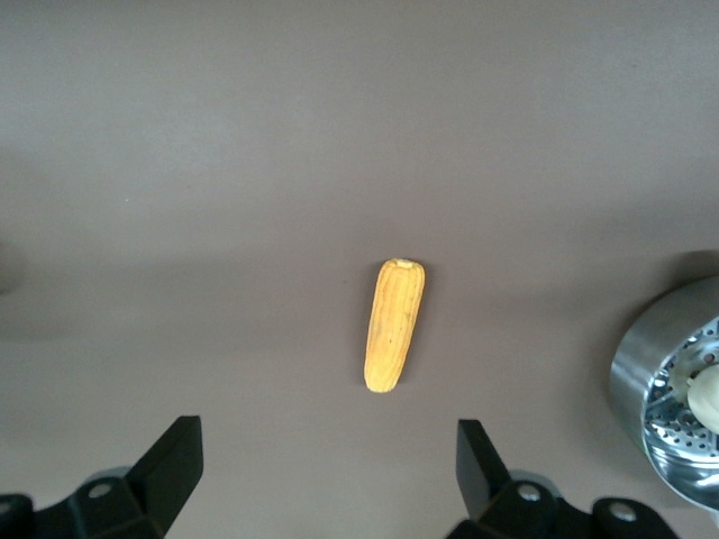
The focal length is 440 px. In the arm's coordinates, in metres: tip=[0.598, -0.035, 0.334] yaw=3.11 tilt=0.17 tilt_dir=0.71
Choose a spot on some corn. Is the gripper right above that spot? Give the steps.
Corn: at (400, 280)
Spot straight below the gripper: (388, 254)
Error right in the picture: about 0.016 m
Error up in the picture: about -0.018 m
Picture right, in the arm's axes = (cos(yaw), sin(yaw)) = (cos(3.11), sin(3.11)) = (-1.000, 0.032)
Picture up, in the arm's axes = (-sin(yaw), cos(yaw)) = (-0.032, -1.000)
Move = error right * picture right + error up * picture up = 0.016 * (-1.000, 0.032) + (-0.018) * (-0.032, -1.000) = (-0.015, 0.019) m
Goal = tip + move = (0.598, -0.035) + (-0.015, 0.019) = (0.583, -0.016) m
Length of the move = sqrt((-0.015)^2 + 0.019^2) = 0.024 m
Lined up (within 0.02 m)? 0.024 >= 0.02, so no
